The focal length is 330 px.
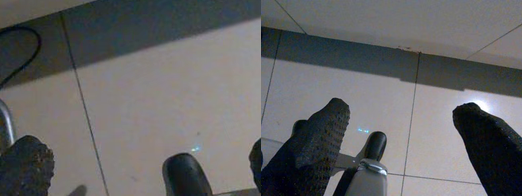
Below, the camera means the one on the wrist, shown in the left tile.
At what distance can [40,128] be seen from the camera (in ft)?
2.081

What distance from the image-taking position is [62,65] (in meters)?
0.637

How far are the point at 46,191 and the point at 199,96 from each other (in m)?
0.552

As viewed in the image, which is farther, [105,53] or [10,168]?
[105,53]

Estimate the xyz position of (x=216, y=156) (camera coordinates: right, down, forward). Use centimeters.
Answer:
(16.6, 11.3, 61.3)

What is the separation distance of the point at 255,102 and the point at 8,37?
0.495 m

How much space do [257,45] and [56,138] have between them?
428 millimetres

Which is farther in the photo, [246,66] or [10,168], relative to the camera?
[246,66]

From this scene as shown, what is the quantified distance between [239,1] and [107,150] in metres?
0.378

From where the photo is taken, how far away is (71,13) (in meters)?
0.636

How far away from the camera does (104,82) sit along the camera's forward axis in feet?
2.080

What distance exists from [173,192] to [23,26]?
43.6cm

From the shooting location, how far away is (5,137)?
24.29 inches

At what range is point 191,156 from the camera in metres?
0.614

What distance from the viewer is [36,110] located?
2.085 feet

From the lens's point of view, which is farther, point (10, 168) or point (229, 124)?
point (229, 124)

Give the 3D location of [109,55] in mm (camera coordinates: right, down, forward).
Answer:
(-41, -81, 634)

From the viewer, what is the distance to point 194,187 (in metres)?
0.579

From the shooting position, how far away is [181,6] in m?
0.628

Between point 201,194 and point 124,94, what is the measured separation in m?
0.237

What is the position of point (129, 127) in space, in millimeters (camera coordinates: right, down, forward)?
(-3, 58, 628)
